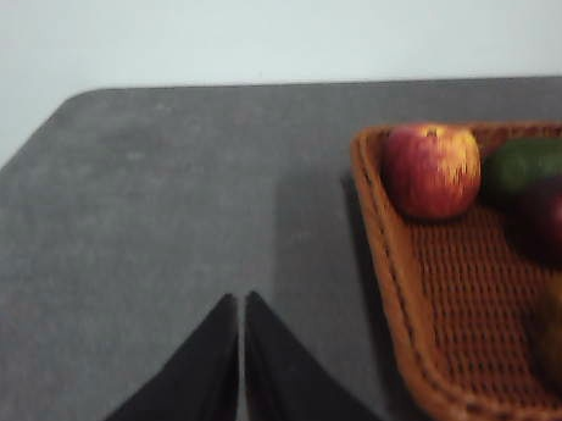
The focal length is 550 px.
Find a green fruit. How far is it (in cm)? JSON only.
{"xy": [523, 160], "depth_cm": 40.5}
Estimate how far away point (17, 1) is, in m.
0.704
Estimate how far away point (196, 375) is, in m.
0.087
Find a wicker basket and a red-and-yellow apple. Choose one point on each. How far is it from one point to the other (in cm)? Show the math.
Wicker basket: pixel (458, 291), depth ≈ 35.6 cm
Red-and-yellow apple: pixel (432, 170), depth ≈ 39.0 cm
Difference across the image ≈ 7.8 cm
Depth difference = 39.0 - 35.6 = 3.4 cm
Straight-line distance = √(difference across the image² + depth difference²) = √(7.8² + 3.4²) = 8.5 cm
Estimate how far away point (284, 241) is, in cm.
43.0
